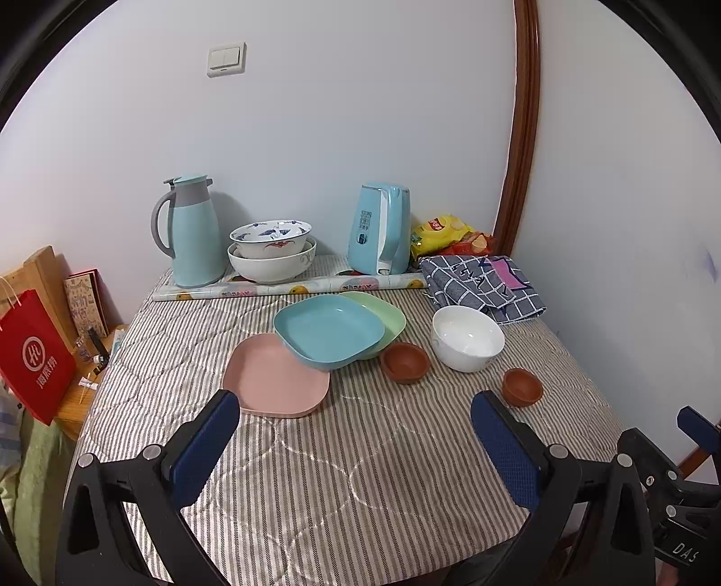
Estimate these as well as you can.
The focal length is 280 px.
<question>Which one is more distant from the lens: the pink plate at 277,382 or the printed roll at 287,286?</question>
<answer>Looks like the printed roll.</answer>
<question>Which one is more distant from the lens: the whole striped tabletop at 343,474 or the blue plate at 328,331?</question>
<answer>Looks like the blue plate.</answer>
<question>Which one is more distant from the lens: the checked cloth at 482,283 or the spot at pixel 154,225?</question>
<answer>Looks like the checked cloth at 482,283.</answer>
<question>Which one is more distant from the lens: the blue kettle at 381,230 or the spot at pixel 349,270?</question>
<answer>Looks like the spot at pixel 349,270.</answer>
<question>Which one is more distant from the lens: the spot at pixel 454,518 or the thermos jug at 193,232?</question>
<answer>Looks like the thermos jug at 193,232.</answer>
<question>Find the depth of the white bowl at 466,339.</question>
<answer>I'd estimate 44.2 centimeters.</answer>
